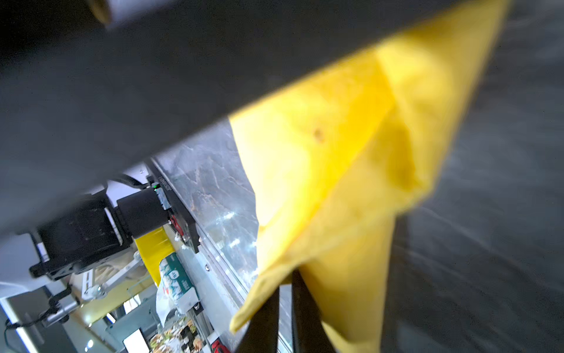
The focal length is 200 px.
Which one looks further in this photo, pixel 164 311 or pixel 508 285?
pixel 164 311

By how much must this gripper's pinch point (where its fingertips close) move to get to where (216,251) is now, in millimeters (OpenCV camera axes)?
(-76, 35, 128)

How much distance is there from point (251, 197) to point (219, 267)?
0.560ft

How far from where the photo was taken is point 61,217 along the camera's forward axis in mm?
238

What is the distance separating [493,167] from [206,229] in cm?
23.2

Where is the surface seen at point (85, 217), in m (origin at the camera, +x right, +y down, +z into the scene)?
(-0.259, 0.057, 0.255)

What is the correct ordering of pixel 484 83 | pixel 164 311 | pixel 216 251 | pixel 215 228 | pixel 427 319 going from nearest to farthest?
1. pixel 484 83
2. pixel 427 319
3. pixel 215 228
4. pixel 216 251
5. pixel 164 311

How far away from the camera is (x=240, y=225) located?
0.445 feet

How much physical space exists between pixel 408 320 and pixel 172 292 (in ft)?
2.166

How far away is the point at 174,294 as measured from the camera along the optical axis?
54.3 centimetres

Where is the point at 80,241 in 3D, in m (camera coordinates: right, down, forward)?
(-0.252, 0.082, 0.243)

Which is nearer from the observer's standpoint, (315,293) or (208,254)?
(315,293)

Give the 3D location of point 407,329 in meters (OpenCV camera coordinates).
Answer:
(0.037, 0.045, 0.060)

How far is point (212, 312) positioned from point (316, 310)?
51.2cm

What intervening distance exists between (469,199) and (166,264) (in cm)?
73.8

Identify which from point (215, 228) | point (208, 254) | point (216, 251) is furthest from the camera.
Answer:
point (208, 254)

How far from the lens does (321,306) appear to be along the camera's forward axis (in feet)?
0.235

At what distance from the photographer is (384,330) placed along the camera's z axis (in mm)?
68

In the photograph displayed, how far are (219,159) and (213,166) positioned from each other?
1.7cm

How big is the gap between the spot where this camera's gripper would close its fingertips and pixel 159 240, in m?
0.706

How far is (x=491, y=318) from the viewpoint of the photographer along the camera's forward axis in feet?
0.139

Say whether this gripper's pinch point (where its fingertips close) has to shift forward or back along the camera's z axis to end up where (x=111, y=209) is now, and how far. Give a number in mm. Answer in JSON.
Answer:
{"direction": "forward", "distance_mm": 189}

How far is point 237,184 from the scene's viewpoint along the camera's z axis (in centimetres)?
11.6

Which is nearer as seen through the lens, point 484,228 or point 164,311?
point 484,228

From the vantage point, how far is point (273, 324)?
0.065 m

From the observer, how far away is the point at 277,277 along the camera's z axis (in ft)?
0.243

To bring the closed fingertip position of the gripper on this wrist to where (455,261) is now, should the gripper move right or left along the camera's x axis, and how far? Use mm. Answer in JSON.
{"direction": "right", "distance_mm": 39}
